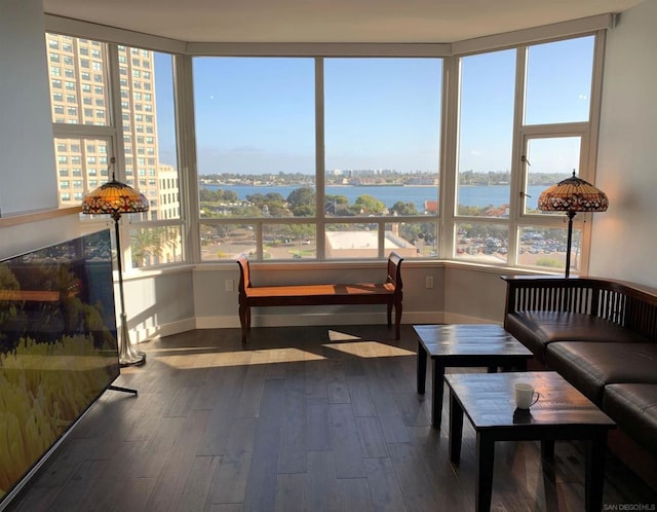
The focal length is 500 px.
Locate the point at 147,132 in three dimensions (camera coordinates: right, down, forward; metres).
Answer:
(-1.59, -1.08, 4.38)

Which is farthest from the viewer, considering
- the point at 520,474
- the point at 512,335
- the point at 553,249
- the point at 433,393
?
the point at 553,249

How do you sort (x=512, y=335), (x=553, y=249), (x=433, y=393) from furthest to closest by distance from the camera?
(x=553, y=249), (x=512, y=335), (x=433, y=393)

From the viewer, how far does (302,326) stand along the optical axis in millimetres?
4957

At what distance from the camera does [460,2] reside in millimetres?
3422

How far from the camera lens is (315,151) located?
15.9 ft

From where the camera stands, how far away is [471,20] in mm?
3871

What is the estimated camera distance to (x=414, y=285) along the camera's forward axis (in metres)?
4.97

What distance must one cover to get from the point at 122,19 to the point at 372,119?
2304 mm

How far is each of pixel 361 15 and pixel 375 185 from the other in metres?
1.66

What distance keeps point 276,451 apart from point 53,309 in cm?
134

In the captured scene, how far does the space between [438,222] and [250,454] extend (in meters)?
3.13

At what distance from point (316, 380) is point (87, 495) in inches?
65.4

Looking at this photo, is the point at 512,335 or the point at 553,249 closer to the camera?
the point at 512,335

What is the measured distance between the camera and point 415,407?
3180 mm

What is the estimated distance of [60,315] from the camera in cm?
251

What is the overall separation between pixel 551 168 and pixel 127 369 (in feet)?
12.6

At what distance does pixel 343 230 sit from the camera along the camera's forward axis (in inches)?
197

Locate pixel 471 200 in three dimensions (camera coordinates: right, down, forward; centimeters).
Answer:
(138, -53, 482)

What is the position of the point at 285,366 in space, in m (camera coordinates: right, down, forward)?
(-0.33, 0.86, 3.90)

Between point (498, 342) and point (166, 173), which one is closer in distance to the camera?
point (498, 342)

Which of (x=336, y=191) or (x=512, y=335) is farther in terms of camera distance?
(x=336, y=191)

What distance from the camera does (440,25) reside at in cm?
401
